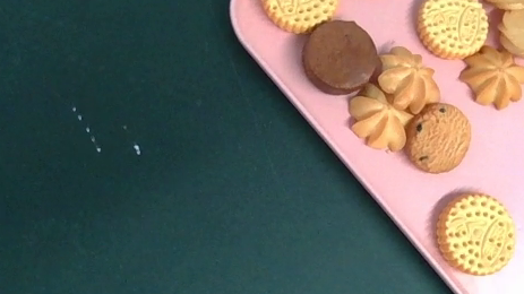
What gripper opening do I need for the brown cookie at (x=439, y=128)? 1.6 inches or so.
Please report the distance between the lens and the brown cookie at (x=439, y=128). Maybe 11.5 inches.
